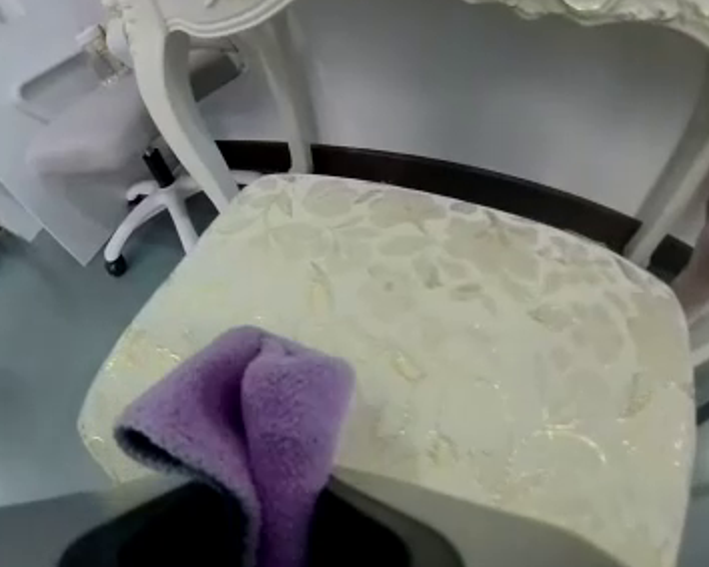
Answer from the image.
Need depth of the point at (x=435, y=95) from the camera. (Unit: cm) 66.5 cm
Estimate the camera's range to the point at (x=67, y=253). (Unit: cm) 81.3 cm
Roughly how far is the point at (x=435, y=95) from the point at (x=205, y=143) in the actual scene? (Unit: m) 0.522 m
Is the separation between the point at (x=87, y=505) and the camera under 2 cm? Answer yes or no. No
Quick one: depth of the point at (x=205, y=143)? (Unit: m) 0.449 m
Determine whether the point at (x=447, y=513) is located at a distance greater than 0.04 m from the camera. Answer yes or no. Yes
